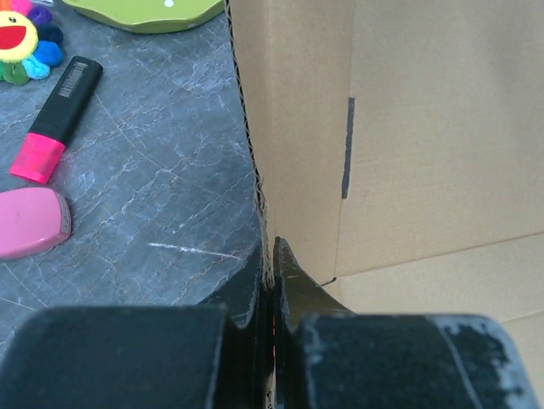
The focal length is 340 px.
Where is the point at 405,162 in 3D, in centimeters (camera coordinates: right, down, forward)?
(8.2, -2.6, 20.7)

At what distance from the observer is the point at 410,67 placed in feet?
0.604

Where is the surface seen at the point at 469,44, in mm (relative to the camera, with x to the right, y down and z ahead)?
(110, -89, 186)

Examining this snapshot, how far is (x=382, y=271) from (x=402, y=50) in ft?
0.458

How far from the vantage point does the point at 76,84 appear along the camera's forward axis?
25.8 cm

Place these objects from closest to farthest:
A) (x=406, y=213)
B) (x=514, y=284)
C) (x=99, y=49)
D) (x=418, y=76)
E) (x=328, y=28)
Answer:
(x=328, y=28) < (x=418, y=76) < (x=406, y=213) < (x=514, y=284) < (x=99, y=49)

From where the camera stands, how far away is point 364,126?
192mm

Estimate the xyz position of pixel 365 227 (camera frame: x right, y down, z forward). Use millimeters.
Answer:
(61, 15, 218)

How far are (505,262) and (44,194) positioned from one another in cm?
33.5

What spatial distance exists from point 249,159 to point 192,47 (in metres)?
0.114

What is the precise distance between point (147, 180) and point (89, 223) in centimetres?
5.1

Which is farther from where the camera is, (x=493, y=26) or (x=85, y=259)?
(x=85, y=259)

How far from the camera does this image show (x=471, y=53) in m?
0.188

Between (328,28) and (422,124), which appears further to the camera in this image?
(422,124)

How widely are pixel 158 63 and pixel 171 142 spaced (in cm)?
7.3

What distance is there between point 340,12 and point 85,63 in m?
0.205

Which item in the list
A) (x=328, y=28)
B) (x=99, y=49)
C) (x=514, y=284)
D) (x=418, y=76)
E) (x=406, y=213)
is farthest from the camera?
(x=99, y=49)

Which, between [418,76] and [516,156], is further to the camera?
[516,156]

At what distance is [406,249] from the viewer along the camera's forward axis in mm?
231

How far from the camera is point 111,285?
23.7 cm

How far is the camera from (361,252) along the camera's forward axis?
0.224m

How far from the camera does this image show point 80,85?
0.259 m

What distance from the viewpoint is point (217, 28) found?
0.979ft
